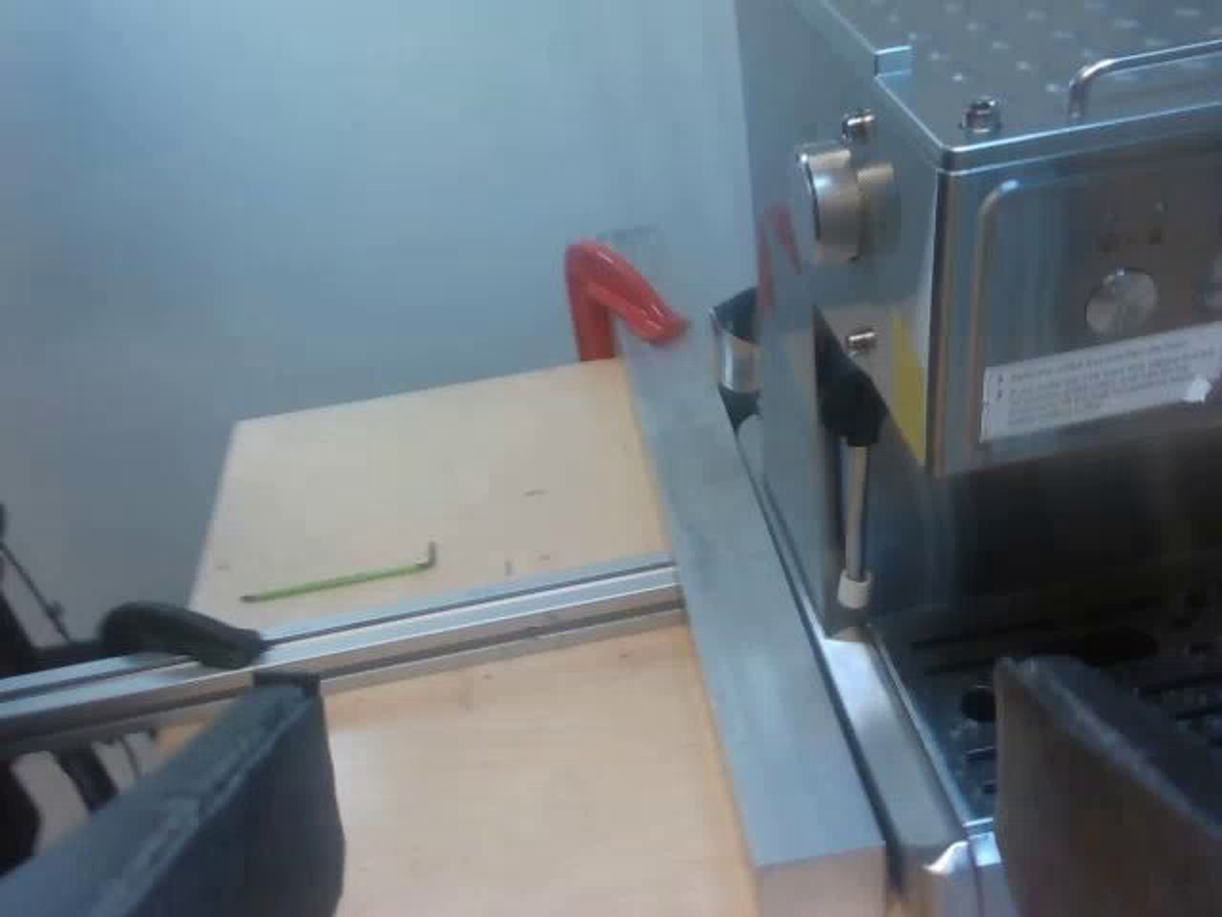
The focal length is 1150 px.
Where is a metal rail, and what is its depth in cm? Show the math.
Position in the image: (69, 705)
Edges: (330, 620), (344, 689)
Size in the image = sqrt((344 - 330)**2 + (689 - 620)**2) = 70 px
Physical size ~ 3.6 cm
Distance = focal length * physical size / size in the image = 1150 * 3.6 / 70 = 59.1 cm
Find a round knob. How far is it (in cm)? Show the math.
Position in the image: (833, 201)
Edges: (828, 143), (833, 261)
Size in the image = sqrt((833 - 828)**2 + (261 - 143)**2) = 118 px
Physical size ~ 3.5 cm
Distance = focal length * physical size / size in the image = 1150 * 3.5 / 118 = 34.1 cm
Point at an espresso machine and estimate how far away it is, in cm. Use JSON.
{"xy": [986, 176], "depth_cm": 28.1}
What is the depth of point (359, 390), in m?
0.993
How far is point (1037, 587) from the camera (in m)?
0.523
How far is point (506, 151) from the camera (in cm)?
91.4
